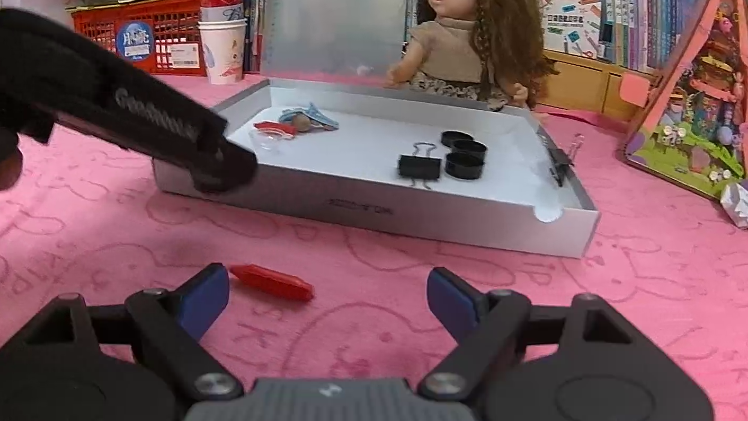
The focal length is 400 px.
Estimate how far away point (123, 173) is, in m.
0.299
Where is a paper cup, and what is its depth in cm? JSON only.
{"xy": [223, 40], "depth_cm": 55.6}
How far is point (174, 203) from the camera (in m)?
0.259
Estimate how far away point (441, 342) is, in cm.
16.3
